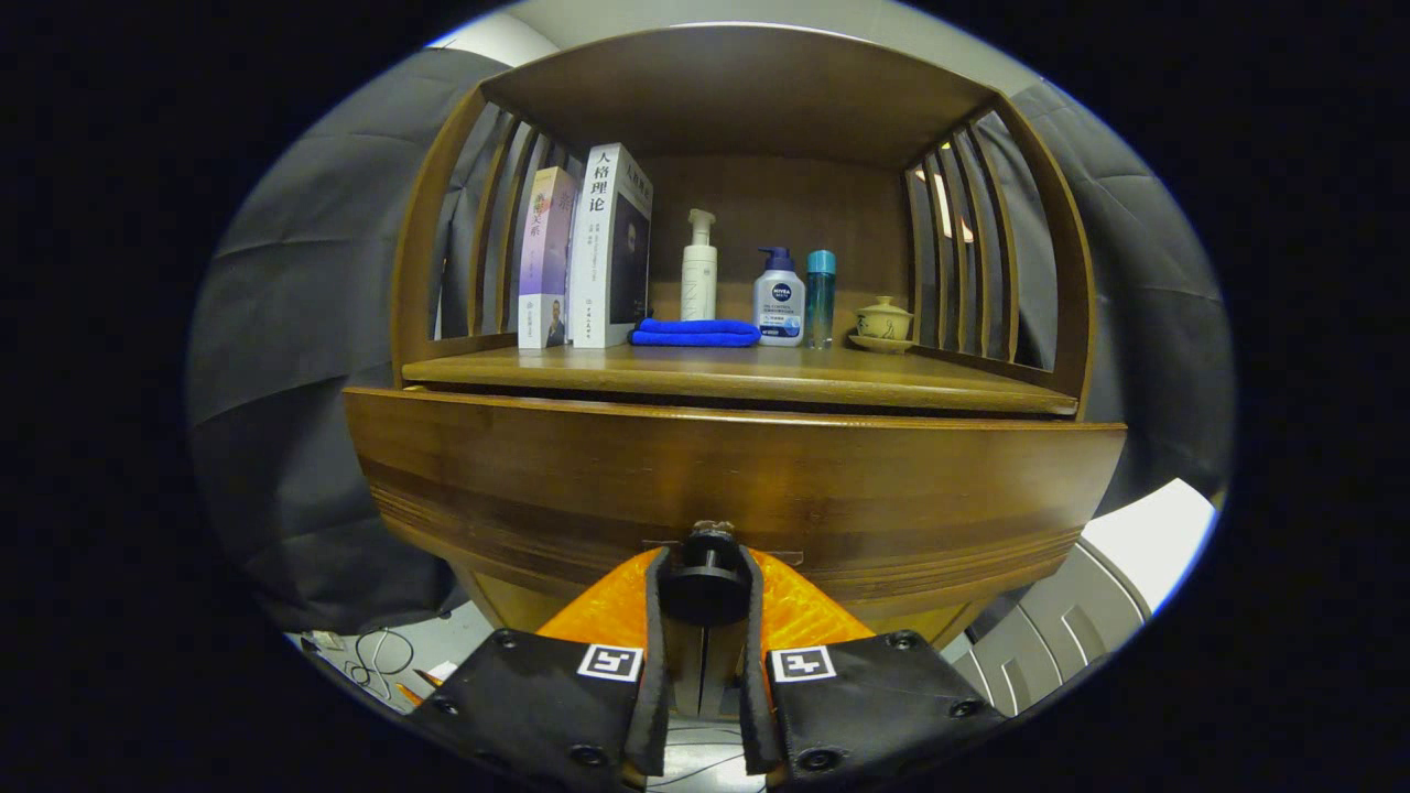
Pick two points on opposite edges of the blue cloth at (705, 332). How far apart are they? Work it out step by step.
Physical span ~ 13.4 cm
Edges: (634, 331), (760, 334)
Apparent span = sqrt((760 - 634)**2 + (334 - 331)**2) = 126 px
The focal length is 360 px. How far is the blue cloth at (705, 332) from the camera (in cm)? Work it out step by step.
Depth = focal length * physical span / apparent span = 360 * 13.4 / 126 = 38.3 cm
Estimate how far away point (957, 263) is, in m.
0.33
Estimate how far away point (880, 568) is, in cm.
16.4
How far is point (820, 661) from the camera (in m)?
0.06
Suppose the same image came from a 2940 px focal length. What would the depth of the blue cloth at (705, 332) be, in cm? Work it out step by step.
Depth = focal length * physical span / apparent span = 2940 * 13.4 / 126 = 312.7 cm
